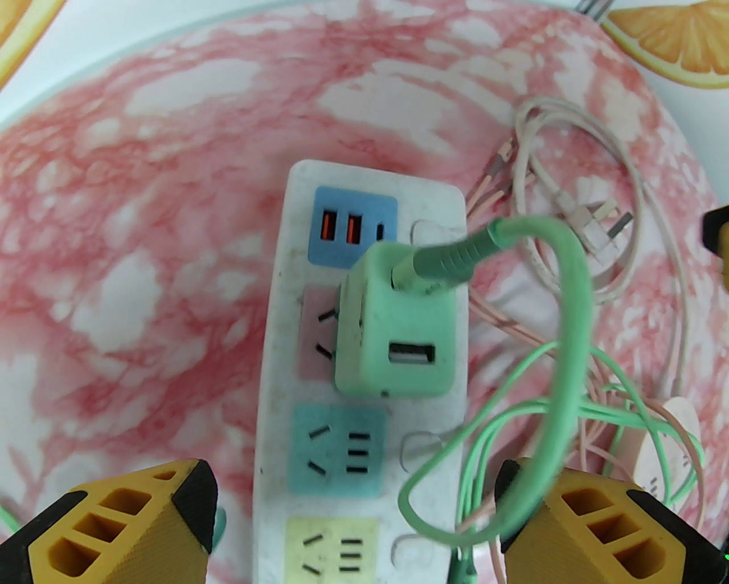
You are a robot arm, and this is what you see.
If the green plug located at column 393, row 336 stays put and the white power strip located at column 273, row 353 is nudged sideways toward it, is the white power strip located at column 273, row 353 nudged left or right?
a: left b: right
b
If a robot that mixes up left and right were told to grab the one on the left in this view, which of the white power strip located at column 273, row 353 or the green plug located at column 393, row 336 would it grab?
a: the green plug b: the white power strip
a
